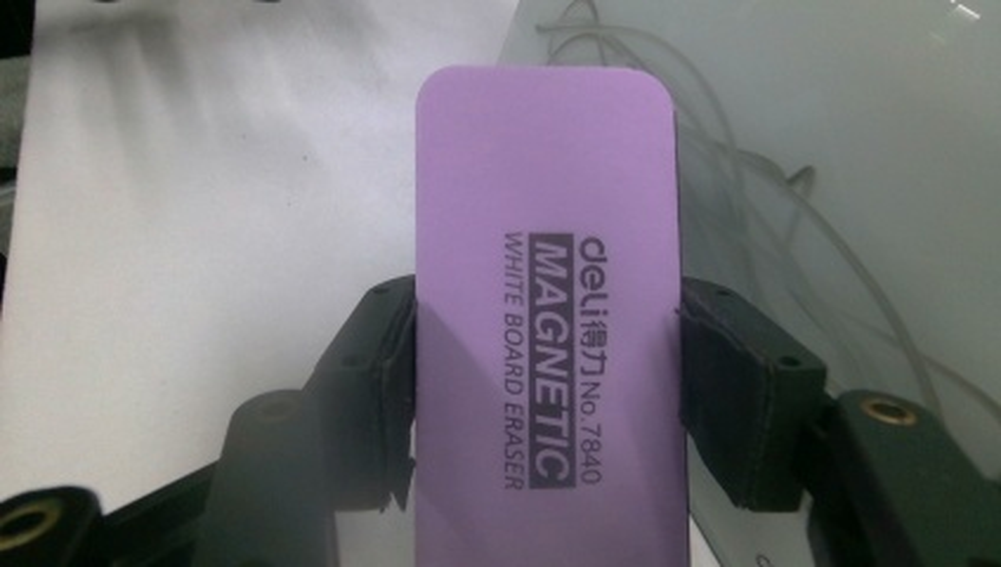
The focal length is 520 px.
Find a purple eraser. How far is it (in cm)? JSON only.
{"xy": [551, 433], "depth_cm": 8.1}
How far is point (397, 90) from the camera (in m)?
0.24
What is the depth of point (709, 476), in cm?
13.9
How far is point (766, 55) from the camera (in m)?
0.11
